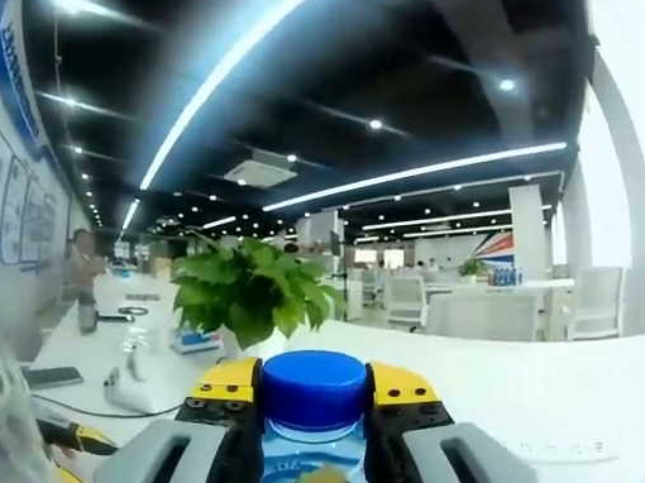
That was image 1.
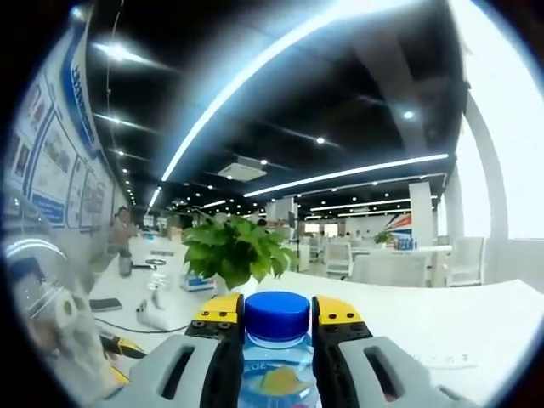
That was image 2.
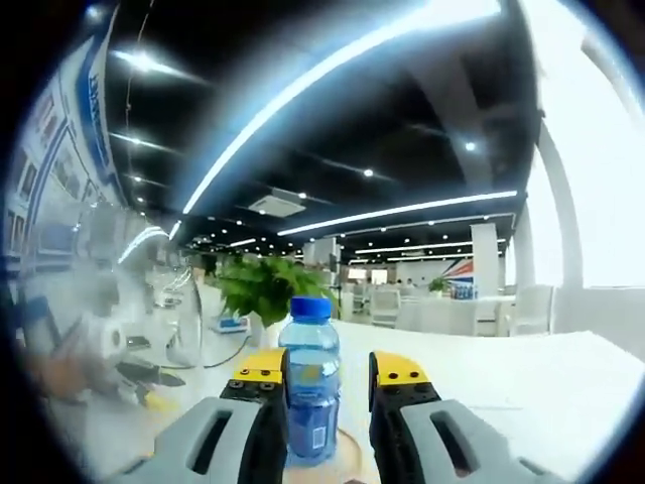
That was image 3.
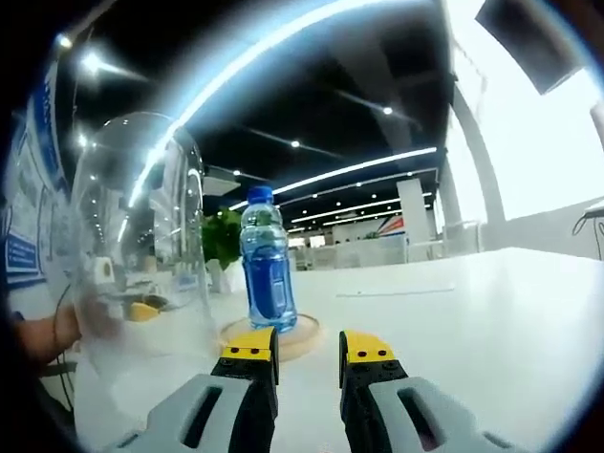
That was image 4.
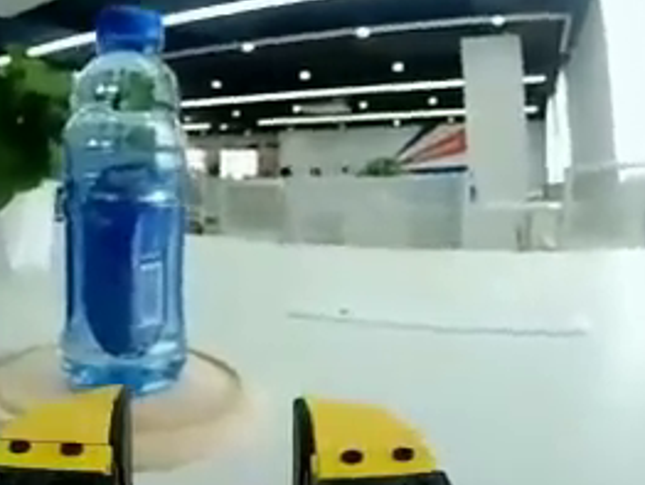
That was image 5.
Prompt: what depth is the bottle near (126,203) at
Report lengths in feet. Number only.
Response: 0.8

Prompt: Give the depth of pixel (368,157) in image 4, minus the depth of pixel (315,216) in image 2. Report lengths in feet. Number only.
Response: -3.3

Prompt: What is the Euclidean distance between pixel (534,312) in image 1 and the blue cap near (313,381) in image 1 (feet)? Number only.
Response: 3.3

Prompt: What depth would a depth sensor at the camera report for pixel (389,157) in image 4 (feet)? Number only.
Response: 12.7

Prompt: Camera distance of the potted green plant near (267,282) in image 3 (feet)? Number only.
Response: 1.9

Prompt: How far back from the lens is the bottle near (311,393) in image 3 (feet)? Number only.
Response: 0.5

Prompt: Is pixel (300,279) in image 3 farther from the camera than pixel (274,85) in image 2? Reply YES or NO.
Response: NO

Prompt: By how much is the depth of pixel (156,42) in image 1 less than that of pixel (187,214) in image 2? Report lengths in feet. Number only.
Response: 9.8

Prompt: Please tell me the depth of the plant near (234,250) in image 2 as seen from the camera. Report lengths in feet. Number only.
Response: 1.6

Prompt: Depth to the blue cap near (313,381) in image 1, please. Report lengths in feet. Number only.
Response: 0.3

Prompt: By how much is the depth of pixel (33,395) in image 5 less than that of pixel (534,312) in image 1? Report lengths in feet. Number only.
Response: 1.5

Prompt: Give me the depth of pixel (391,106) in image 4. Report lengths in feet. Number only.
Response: 8.4

